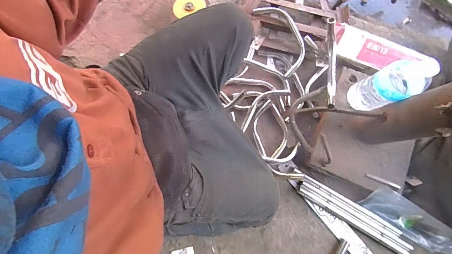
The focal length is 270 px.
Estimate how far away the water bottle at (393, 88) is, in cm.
63.3
